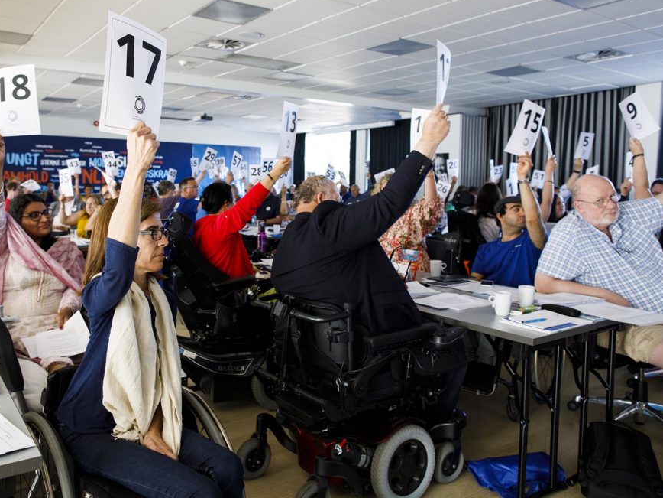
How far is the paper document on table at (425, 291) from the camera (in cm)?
293.1
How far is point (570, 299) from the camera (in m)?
2.747
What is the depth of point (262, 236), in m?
5.129
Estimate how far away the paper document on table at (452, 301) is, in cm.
263.9
